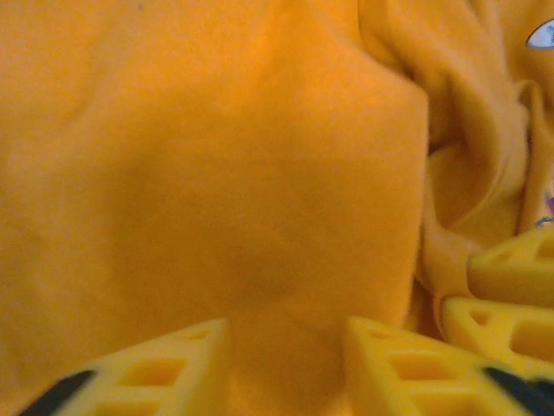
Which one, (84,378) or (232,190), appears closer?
(84,378)

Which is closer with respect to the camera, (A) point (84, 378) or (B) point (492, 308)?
(A) point (84, 378)

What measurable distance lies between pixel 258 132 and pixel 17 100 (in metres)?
0.067

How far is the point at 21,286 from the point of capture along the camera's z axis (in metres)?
0.094

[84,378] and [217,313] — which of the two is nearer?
[84,378]

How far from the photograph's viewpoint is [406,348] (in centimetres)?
7.0

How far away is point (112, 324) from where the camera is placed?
0.101 metres

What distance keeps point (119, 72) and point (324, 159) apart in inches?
2.59

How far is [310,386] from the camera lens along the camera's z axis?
110 millimetres

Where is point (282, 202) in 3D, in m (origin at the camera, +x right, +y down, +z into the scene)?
(0.000, -0.002, 0.107)

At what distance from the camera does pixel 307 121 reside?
0.106m

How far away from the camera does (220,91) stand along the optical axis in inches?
4.12

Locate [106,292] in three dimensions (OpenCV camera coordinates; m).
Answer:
(-0.052, 0.025, 0.101)

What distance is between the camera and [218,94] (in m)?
0.105

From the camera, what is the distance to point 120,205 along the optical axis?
100 mm

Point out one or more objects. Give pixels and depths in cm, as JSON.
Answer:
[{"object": "cloth", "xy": [216, 156], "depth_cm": 10.5}]

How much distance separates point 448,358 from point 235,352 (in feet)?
0.206

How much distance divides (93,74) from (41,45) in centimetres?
1.5
